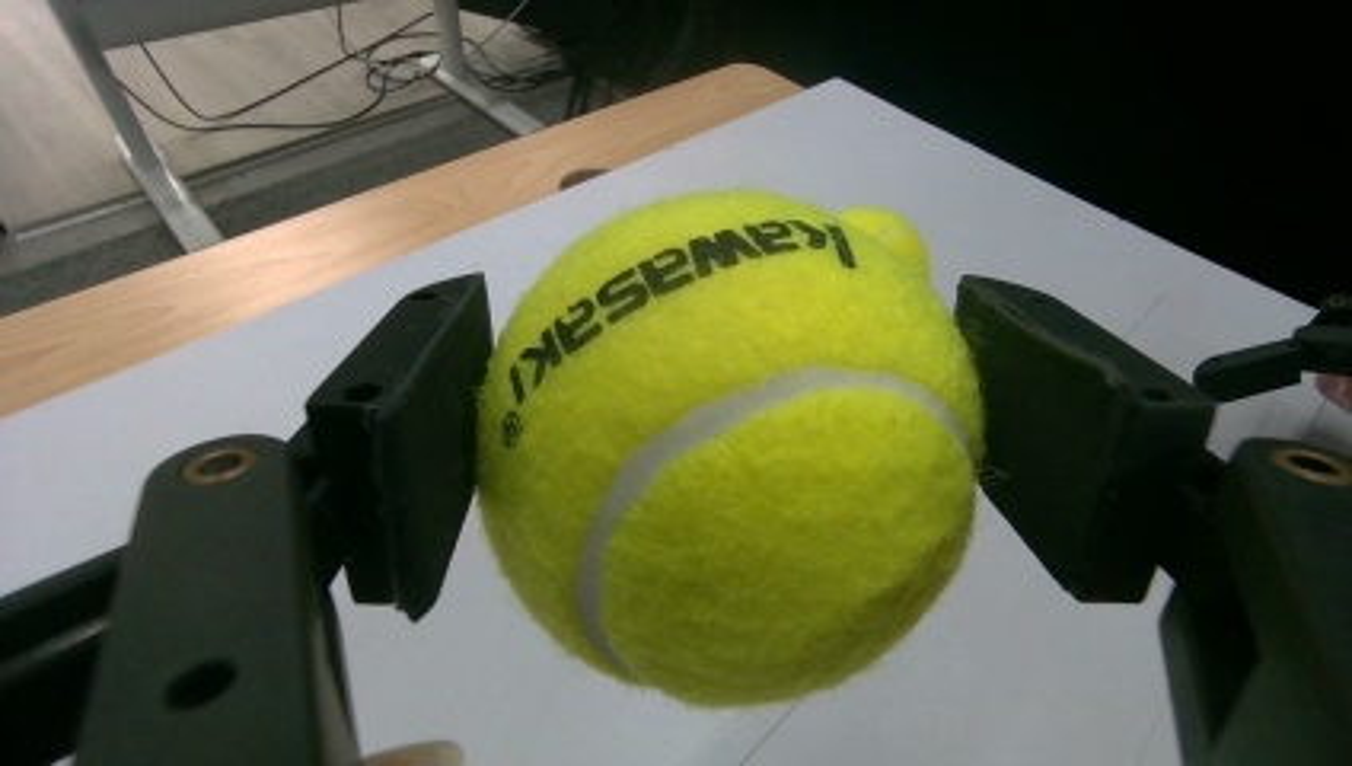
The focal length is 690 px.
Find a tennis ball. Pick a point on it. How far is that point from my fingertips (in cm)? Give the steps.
Where the fingertips would meet: pixel (706, 352), depth ≈ 10.8 cm
Tennis ball: pixel (728, 406), depth ≈ 5.9 cm
Forward = object depth - fingertip depth = 5.9 - 10.8 = -4.9 cm
Right of the fingertips ≈ 0.0 cm
Down from the fingertips ≈ 0.7 cm
Total distance = sqrt(forward^2 + right^2 + down^2) = sqrt((-4.9)^2 + 0.0^2 + 0.7^2) = 4.9 cm
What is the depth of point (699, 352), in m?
0.061
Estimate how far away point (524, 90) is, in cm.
199.5
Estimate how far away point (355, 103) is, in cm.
187.1
